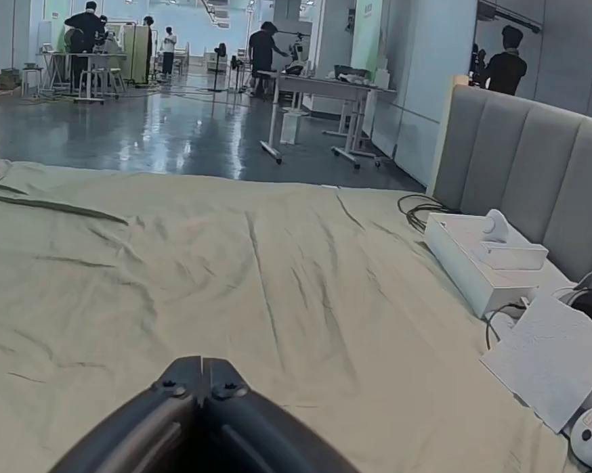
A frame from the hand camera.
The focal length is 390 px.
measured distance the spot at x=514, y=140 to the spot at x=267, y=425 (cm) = 96.2
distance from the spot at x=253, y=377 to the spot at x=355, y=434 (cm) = 13.1
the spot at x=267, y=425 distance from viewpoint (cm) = 7.5
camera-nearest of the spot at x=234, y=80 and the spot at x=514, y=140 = spot at x=514, y=140
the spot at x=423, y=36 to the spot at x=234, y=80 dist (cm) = 404.8
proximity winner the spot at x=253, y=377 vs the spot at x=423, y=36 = spot at x=253, y=377
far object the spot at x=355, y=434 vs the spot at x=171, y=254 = spot at x=171, y=254
